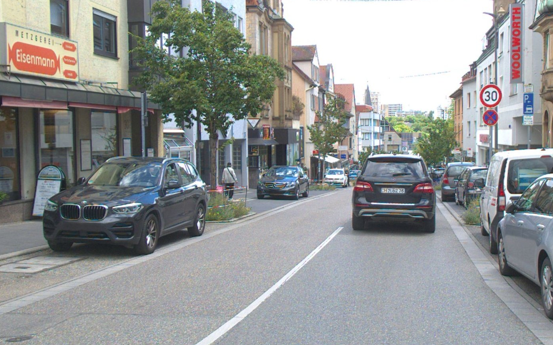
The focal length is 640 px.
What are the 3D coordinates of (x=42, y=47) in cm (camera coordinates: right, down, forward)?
(-542, -277, 1535)

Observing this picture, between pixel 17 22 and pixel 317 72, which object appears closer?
pixel 17 22

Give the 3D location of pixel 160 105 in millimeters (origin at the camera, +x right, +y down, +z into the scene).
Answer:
(-3925, -2150, 22101)

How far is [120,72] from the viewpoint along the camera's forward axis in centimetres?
2145

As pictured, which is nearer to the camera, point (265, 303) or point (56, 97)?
point (265, 303)

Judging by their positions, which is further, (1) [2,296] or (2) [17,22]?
(2) [17,22]

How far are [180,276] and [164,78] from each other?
11.4m

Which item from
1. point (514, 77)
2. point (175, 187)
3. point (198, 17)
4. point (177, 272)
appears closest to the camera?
point (177, 272)

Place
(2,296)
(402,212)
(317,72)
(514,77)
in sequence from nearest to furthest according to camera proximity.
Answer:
1. (2,296)
2. (402,212)
3. (514,77)
4. (317,72)

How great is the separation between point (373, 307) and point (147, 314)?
2415 millimetres

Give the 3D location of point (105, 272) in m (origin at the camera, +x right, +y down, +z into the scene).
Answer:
(-2.53, 1.41, 9.77)

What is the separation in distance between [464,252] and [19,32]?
10.5 meters

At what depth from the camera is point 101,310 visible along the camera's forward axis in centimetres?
710

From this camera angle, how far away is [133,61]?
2219 centimetres

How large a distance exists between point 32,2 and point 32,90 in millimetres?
3082

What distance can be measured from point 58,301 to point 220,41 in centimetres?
1169

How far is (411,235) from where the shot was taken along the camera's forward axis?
1397 cm

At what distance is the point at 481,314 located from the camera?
21.8 ft

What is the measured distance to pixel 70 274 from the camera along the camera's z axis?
9.62m

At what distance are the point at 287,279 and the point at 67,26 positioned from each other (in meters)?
12.7

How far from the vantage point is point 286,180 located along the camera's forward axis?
28.4 metres

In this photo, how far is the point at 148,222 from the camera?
1155cm

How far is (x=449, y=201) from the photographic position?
2682 centimetres
